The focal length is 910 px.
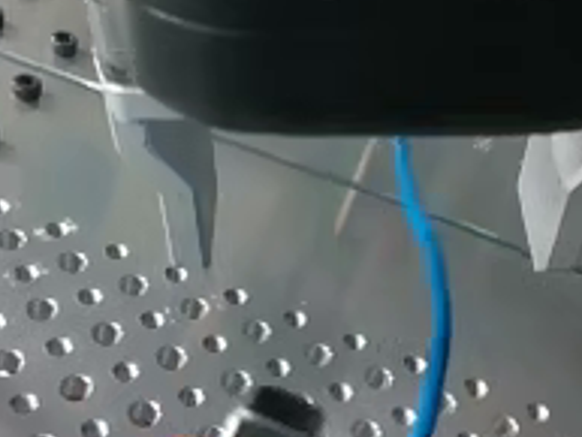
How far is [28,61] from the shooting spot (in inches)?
13.49

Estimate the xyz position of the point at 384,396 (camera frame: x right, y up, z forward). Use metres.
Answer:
(0.028, -0.053, 0.276)

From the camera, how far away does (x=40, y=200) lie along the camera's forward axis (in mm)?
297

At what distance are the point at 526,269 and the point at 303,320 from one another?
0.297 feet

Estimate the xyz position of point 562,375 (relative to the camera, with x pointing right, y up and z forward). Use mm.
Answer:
(88, -51, 299)

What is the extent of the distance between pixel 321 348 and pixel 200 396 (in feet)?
0.14

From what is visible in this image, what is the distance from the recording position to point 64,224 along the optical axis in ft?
0.96

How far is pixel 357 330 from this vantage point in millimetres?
291

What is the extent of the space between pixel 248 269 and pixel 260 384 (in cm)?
4.3

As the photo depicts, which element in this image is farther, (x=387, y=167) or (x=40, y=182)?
(x=387, y=167)

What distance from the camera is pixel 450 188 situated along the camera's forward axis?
0.35m

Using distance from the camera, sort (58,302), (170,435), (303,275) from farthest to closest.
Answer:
1. (303,275)
2. (58,302)
3. (170,435)

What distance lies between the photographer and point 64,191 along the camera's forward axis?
30.2 cm

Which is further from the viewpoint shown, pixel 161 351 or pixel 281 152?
pixel 281 152

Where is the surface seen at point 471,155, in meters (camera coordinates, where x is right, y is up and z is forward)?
(0.073, 0.025, 0.367)

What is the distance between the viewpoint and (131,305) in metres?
0.28

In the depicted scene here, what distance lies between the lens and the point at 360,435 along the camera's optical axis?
0.27m

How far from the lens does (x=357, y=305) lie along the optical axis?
0.30 m

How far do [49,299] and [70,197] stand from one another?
0.04 meters

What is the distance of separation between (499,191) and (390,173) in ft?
0.14

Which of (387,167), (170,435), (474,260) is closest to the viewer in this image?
(170,435)

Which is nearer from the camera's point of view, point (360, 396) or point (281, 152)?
point (360, 396)
